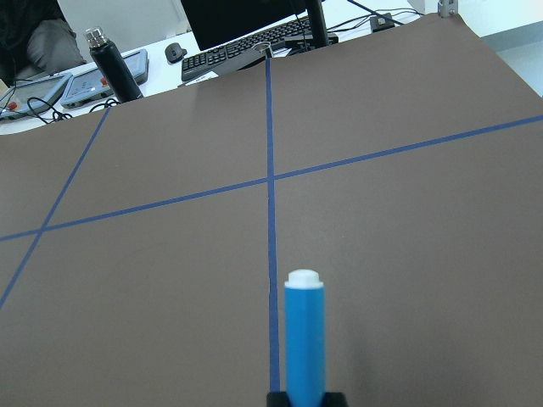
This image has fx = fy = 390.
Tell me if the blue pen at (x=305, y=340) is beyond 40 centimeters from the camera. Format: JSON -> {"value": false}
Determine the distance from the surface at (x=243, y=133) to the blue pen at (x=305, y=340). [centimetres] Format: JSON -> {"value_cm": 56.7}
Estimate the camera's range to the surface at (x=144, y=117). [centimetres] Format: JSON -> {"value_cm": 88.0}
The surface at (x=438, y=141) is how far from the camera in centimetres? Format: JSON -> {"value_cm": 57.7}
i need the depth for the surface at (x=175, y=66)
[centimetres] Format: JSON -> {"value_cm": 117.5}
